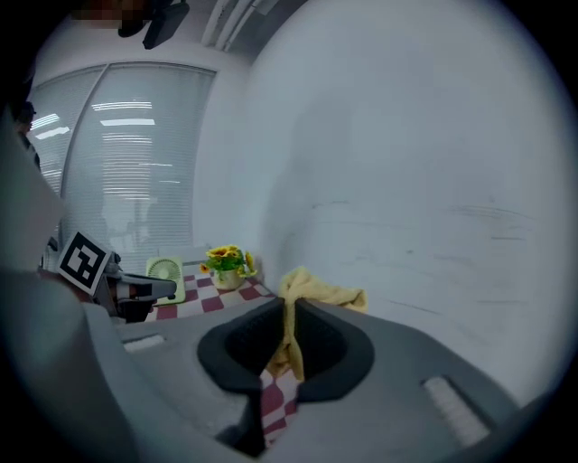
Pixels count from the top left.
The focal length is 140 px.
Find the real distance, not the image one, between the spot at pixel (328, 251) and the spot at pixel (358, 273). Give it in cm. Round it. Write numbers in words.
eight centimetres
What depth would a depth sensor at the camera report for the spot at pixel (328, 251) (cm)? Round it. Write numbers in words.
twenty-eight centimetres
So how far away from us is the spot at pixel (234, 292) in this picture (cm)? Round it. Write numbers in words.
forty-five centimetres
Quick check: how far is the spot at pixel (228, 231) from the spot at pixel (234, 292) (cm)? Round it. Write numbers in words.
thirty-two centimetres
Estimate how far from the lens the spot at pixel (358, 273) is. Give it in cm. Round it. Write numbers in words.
twenty-two centimetres
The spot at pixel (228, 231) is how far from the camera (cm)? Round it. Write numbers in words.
sixty-six centimetres
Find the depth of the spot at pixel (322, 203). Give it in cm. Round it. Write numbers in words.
twenty-nine centimetres
